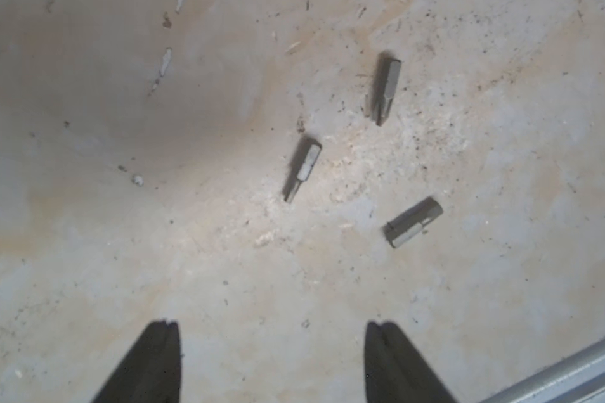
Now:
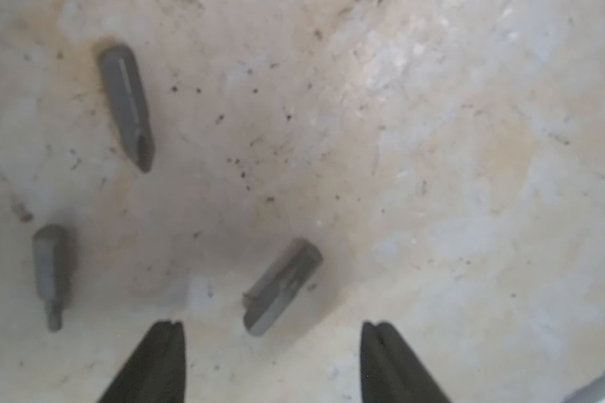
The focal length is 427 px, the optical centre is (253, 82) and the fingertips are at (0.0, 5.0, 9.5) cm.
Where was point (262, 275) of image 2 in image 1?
[401, 214]
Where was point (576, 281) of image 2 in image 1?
[561, 282]
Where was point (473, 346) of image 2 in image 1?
[496, 308]
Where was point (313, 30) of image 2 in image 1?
[478, 85]
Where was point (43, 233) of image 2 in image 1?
[309, 141]
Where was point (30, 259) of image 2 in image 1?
[290, 155]
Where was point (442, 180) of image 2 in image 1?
[511, 190]
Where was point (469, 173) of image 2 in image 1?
[525, 191]
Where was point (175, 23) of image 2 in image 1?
[420, 57]
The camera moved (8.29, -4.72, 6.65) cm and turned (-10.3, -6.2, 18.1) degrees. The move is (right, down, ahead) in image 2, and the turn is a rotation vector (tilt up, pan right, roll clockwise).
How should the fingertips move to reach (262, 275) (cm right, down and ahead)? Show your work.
In image 1: (401, 214)
Lens distortion: small
Corrected for the turn = (401, 214) rotated by (10.3, 6.2, -18.1) degrees = (472, 79)
Disparity in x = 472 − 262 = 210 px
Pixels from centre = 472 − 253 = 219 px
Depth = (focal length × move right − pixels from centre × move ahead) ÷ disparity = (427 × 8.29 − 219 × 6.65) ÷ 210 = (3539.83 − 1456.35) ÷ 210 = 2083.48 ÷ 210 = 9.9 cm
Right of the camera ≈ 0.2 cm
Down from the camera ≈ 4.2 cm
From the fingertips = (right, down, depth) − fingertips = (0.2, 4.2, 9.9) − (0.0, 5.0, 9.5) = (0.2, -0.8, 0.4) cm
Between the fingers? maybe
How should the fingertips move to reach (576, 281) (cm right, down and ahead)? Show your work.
In image 1: (561, 282)
Lens distortion: small
Corrected for the turn = (561, 282) rotated by (10.3, 6.2, -18.1) degrees = (659, 95)
Disparity in y = 95 − 281 = -186 px
Pixels from centre = 95 − 82 = 13 px
Depth = (focal length × move down − pixels from centre × move ahead) ÷ disparity = (427 × (-4.72) − 13 × 6.65) ÷ (-186) = (-2015.44 − 86.45) ÷ (-186) = -2101.89 ÷ (-186) = 11.3 cm
Right of the camera ≈ 8.6 cm
Down from the camera ≈ 4.9 cm
From the fingertips = (right, down, depth) − fingertips = (8.6, 4.9, 11.3) − (0.0, 5.0, 9.5) = (8.6, -0.1, 1.8) cm
Between the fingers? no
